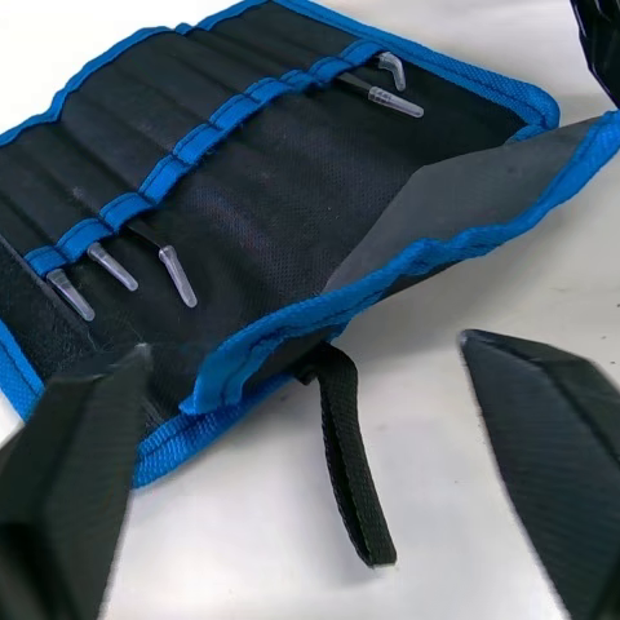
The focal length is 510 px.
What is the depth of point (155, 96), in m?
0.218
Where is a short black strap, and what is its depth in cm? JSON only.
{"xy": [353, 454], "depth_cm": 12.9}
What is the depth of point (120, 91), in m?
0.223
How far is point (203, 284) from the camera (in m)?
0.168
